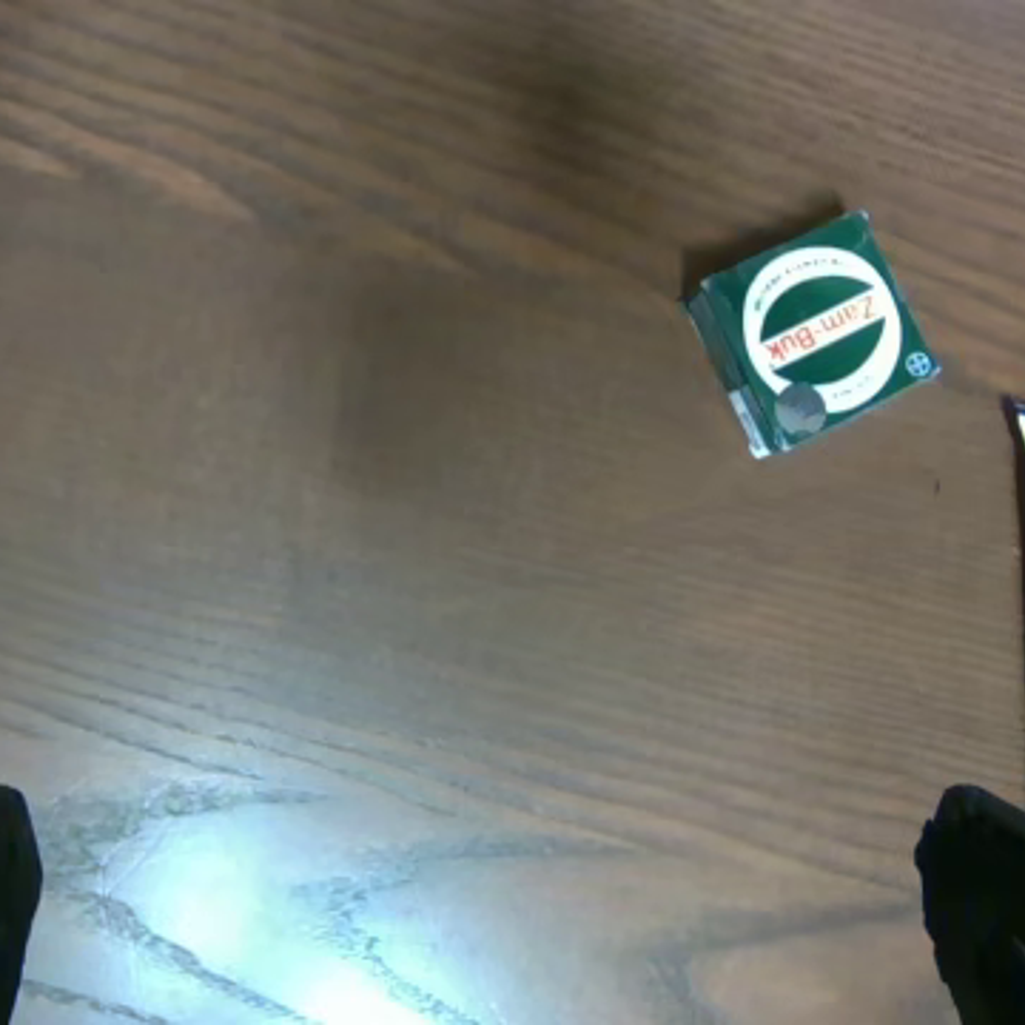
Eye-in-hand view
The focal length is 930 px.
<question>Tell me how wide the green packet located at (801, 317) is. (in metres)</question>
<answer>I'd estimate 0.065 m.</answer>
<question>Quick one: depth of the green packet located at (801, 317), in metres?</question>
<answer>Somewhere near 0.306 m.</answer>
